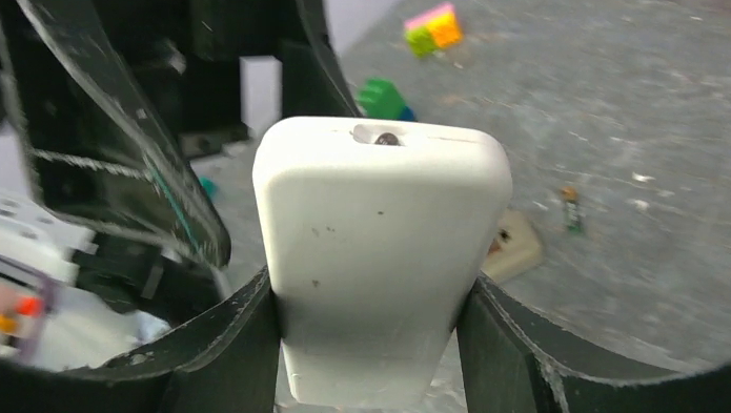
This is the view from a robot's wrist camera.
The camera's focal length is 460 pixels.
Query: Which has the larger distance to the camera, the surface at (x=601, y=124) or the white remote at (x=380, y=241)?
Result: surface at (x=601, y=124)
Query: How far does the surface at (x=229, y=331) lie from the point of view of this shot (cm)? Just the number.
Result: 9.0
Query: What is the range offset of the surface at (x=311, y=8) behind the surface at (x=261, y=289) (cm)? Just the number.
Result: 10.2
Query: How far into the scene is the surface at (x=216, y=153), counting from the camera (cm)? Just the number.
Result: 23.5
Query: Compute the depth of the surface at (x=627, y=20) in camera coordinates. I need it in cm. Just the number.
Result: 44.4
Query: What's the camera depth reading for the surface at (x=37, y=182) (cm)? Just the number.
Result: 15.9
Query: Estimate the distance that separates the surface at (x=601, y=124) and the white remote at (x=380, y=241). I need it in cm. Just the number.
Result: 36.4
